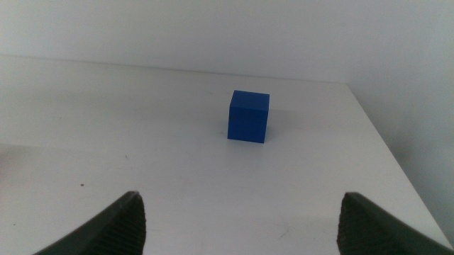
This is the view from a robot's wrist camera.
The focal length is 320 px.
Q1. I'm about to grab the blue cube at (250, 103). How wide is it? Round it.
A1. 5 cm

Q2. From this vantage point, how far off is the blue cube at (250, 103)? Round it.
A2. 43 cm

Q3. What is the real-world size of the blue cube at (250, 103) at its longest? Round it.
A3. 7 cm

